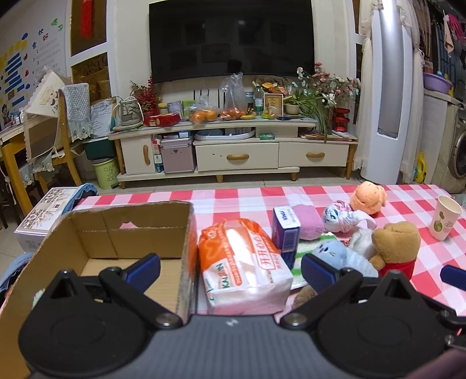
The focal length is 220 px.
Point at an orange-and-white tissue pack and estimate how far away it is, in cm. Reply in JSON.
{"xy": [241, 268], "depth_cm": 21.7}
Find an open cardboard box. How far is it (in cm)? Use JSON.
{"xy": [125, 230], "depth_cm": 28.9}
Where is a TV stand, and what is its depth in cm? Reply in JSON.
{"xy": [233, 146], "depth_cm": 132.2}
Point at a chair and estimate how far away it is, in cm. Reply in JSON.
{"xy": [58, 140], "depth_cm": 110.2}
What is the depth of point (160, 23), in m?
1.071
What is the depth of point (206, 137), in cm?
133.4
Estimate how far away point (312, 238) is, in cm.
30.8
